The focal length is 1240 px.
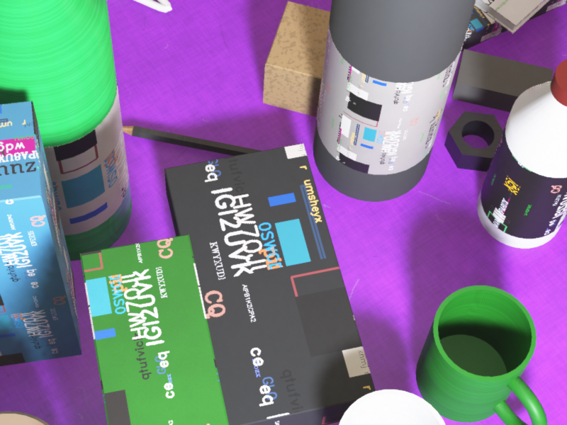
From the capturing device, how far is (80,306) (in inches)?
34.14

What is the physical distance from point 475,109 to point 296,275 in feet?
0.720

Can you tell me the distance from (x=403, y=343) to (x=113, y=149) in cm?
24.3

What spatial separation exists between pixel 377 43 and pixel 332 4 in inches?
1.81

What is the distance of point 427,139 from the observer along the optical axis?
0.865 m

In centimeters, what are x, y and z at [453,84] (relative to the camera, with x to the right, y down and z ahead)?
(13.3, -10.0, 97.2)

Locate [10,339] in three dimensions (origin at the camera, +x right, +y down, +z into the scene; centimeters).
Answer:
(-17.7, 8.3, 80.7)

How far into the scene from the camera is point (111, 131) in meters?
0.780

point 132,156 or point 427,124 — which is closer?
point 427,124

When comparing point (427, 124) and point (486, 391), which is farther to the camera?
point (427, 124)

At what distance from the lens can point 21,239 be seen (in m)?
0.692

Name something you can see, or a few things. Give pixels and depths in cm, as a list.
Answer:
- block [495, 80]: 94.8 cm
- mug [481, 348]: 86.2 cm

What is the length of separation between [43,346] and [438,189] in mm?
312

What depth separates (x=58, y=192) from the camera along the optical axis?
796mm

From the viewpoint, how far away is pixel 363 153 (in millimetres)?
861

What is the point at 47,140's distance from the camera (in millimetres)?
741

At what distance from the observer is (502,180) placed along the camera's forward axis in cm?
85.1

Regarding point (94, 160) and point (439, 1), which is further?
point (94, 160)
